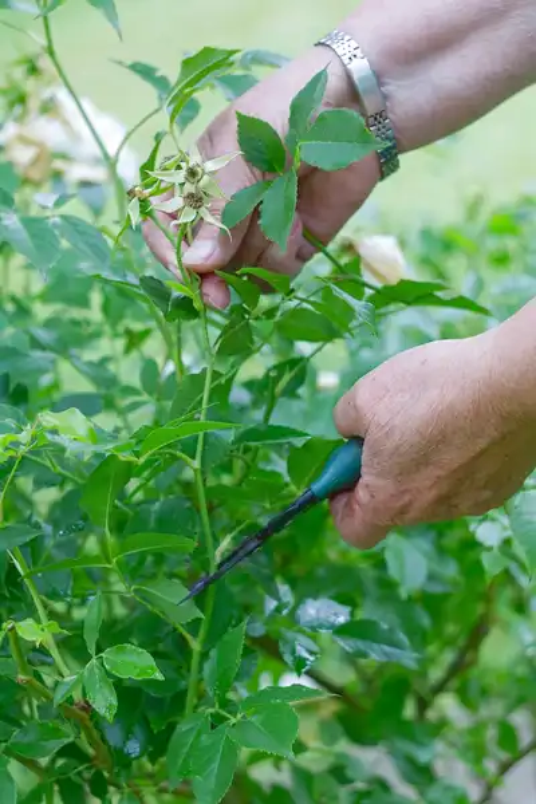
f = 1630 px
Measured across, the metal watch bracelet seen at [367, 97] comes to 1 centimeter.
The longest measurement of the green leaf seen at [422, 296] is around 5 centimeters.
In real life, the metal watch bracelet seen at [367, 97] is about 7 centimeters long.
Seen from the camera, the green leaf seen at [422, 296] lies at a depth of 70 centimeters.
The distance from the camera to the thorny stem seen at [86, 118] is 72 centimeters.
